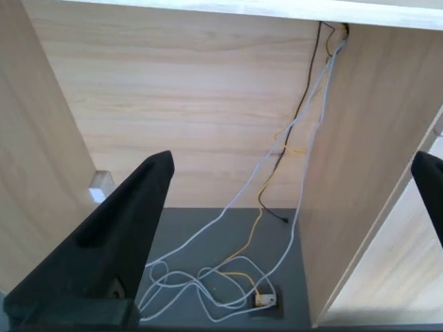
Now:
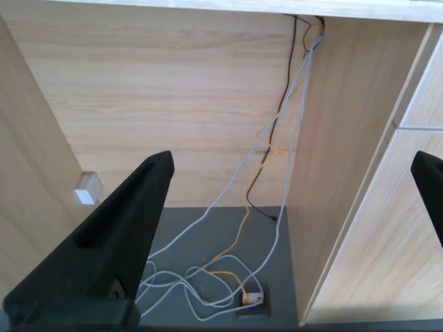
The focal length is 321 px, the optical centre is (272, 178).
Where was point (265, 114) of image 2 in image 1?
[283, 116]
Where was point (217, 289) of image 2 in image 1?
[230, 290]
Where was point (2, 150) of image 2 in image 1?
[24, 148]
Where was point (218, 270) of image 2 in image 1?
[231, 271]
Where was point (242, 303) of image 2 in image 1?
[255, 304]
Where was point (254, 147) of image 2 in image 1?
[272, 149]
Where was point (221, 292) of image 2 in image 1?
[234, 293]
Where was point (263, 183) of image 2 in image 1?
[276, 185]
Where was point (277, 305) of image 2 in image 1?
[290, 307]
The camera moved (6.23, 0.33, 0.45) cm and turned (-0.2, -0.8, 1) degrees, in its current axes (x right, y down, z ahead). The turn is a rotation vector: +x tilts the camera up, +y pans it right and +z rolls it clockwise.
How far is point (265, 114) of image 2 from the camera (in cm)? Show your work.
Same point in image 1: (283, 116)
Lens distortion: small
Without the rotation = (283, 116) rotated by (0.2, 0.8, -1) degrees = (286, 115)
Parallax in x = 286 - 265 = 21 px
Pixels from centre = 286 - 272 = 14 px
Depth = (focal length · move right - pixels from centre · move ahead) / parallax = (321 · 6.23 - 14 · 0.45) / 21 = (1999.83 - 6.3) / 21 = 1993.53 / 21 = 94.9 cm
